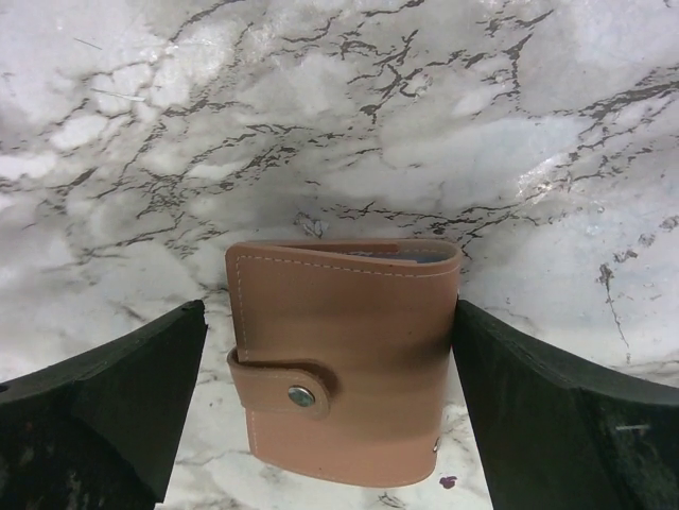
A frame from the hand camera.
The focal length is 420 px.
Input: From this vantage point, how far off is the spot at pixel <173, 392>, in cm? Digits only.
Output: 12.2
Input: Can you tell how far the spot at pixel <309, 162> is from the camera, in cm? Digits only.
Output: 13.3
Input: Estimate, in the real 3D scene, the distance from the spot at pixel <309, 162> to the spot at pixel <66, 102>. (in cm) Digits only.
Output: 8.3
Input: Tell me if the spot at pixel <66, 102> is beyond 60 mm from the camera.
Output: yes
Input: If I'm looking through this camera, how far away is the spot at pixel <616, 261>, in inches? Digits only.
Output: 5.3
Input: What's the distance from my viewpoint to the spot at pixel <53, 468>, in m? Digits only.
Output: 0.072
